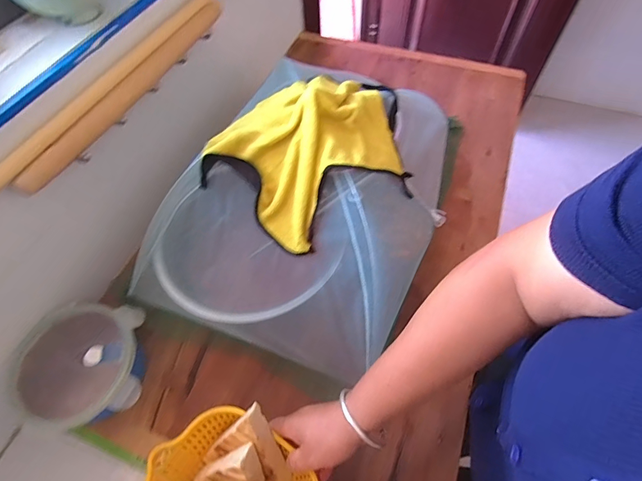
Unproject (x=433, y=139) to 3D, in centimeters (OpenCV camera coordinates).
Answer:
(20.5, -18.4, 66.7)

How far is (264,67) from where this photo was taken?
106.6cm

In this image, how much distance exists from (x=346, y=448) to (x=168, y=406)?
298 millimetres

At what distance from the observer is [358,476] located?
47.0cm

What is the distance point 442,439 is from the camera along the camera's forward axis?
19.50 inches

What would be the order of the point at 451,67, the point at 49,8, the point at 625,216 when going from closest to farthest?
1. the point at 625,216
2. the point at 49,8
3. the point at 451,67

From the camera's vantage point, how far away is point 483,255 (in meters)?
0.315

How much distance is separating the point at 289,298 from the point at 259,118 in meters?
0.257

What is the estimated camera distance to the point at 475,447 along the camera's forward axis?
15.67 inches

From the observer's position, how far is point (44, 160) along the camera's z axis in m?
0.426

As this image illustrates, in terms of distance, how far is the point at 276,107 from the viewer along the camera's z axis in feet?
1.747

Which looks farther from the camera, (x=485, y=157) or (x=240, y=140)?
(x=485, y=157)

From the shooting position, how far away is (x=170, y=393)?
0.530 meters

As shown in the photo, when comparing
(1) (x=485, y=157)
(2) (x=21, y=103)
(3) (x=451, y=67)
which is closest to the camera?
(2) (x=21, y=103)

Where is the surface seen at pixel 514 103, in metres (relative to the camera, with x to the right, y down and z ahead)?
(0.429, -0.305, 0.811)

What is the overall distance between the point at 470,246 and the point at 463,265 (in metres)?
0.343

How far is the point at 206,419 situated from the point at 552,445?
1.148 ft

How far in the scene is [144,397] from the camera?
53.5cm

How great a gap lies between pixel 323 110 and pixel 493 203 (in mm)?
388

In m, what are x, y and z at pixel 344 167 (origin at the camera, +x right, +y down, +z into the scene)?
(0.030, -0.095, 0.477)

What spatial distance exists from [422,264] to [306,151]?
0.280 metres
